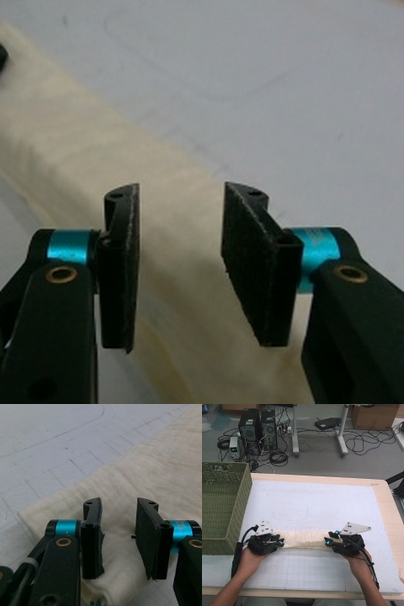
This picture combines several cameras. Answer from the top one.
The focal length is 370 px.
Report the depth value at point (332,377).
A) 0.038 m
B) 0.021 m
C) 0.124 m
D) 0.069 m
D) 0.069 m
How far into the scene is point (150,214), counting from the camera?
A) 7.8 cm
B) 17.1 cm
B) 17.1 cm
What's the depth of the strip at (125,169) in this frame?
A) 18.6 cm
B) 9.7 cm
A) 18.6 cm
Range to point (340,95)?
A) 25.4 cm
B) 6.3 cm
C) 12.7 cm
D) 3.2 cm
A) 25.4 cm
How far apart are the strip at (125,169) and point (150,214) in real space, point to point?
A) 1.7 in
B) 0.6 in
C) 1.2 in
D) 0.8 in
C) 1.2 in
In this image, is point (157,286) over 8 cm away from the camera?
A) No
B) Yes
B) Yes
